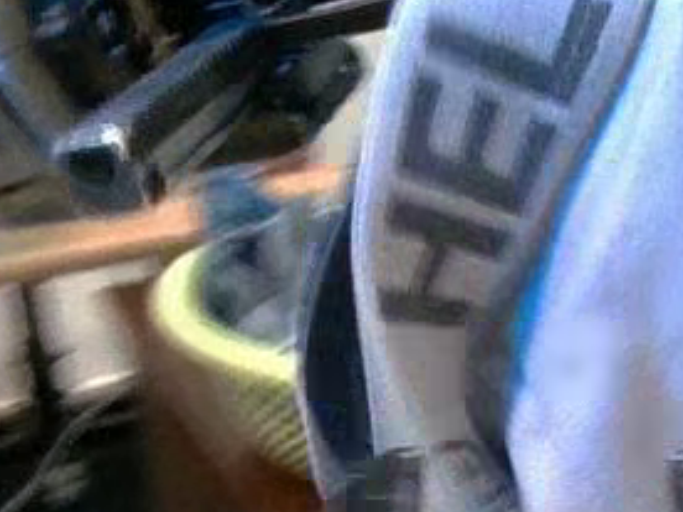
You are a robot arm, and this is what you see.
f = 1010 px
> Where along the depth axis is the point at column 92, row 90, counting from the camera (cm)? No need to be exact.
18cm.
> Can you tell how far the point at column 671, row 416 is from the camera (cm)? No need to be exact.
12cm.
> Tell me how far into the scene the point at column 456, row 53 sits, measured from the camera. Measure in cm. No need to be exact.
12cm.
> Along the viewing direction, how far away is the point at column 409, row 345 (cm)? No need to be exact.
13cm.
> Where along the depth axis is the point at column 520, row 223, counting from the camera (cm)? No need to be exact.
12cm.
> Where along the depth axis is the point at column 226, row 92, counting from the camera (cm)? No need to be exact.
17cm.
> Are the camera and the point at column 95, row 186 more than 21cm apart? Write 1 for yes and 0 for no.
0
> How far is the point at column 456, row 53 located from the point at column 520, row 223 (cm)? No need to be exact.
2cm.
